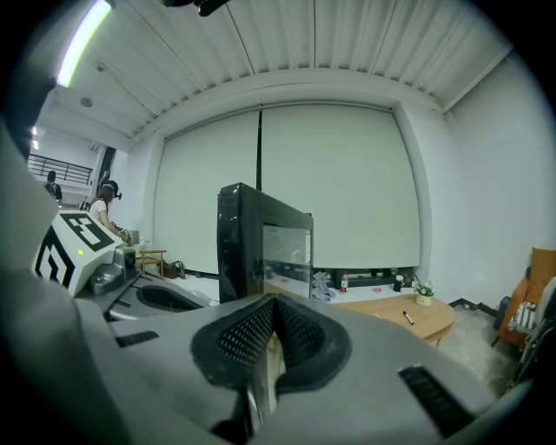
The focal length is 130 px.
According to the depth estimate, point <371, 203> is 1.14 meters from the camera.
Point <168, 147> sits 1.51 meters from the camera.
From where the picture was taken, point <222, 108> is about 1.27 meters away.
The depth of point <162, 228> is 1.52 meters.
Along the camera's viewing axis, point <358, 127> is 1.15 meters out.
